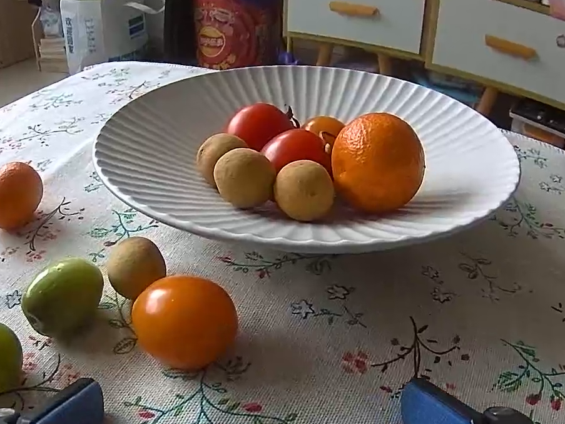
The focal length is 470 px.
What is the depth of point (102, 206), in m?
0.242
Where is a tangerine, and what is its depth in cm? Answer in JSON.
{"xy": [379, 163], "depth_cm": 17.4}
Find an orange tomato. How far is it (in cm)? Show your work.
Position in the image: (184, 319)
Endpoints: (132, 323), (237, 323)
Size in pixels = 237 - 132 = 105 px
Actual size ≈ 3.6 cm
Depth = focal length × actual size / size in pixels = 470 × 3.6 / 105 = 16.1 cm
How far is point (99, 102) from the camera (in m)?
0.372
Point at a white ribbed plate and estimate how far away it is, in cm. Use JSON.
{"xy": [146, 146], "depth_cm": 22.6}
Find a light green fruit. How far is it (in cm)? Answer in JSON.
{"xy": [62, 295], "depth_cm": 16.0}
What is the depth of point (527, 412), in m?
0.143
